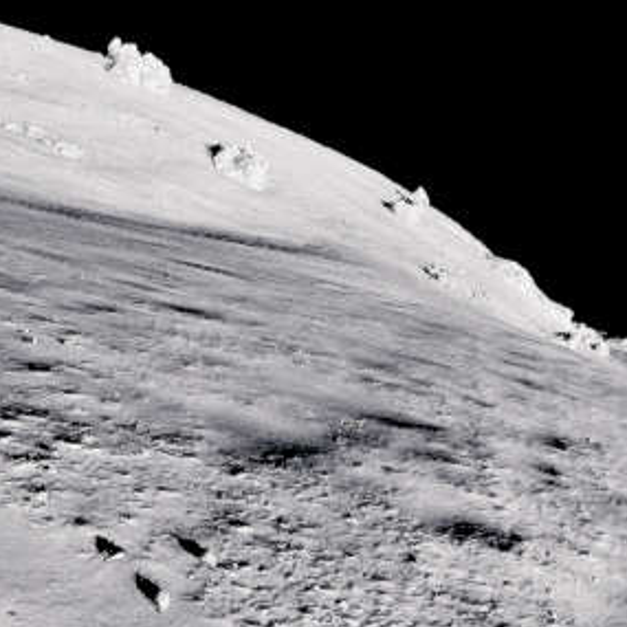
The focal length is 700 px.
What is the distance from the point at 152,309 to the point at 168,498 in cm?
442

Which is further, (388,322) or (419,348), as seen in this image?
(388,322)

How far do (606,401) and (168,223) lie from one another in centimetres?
3171

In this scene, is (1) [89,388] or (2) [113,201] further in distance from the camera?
(2) [113,201]

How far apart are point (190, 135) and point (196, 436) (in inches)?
2746

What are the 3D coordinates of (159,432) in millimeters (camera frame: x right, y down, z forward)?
(-776, 614, 3718)

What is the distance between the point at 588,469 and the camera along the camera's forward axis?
20.4ft

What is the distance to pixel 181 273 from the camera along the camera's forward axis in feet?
36.2

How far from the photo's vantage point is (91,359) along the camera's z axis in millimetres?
4708

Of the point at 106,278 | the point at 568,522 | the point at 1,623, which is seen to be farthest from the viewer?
the point at 106,278

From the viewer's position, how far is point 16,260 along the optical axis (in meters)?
7.63

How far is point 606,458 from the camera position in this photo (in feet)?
23.3

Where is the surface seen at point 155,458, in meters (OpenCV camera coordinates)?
(-0.72, 0.67, 3.34)

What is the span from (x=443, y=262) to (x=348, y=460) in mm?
70180

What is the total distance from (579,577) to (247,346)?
3.93 metres

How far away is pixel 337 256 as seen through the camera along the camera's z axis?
151ft

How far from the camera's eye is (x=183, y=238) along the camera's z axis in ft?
73.3

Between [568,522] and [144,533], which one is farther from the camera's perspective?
[568,522]

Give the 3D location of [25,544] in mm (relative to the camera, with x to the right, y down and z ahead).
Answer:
(-904, 736, 2337)

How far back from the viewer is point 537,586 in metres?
3.23

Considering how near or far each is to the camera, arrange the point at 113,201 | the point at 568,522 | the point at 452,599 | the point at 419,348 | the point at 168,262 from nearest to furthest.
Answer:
the point at 452,599, the point at 568,522, the point at 419,348, the point at 168,262, the point at 113,201

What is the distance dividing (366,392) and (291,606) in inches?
155

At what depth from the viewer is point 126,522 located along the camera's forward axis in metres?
2.67
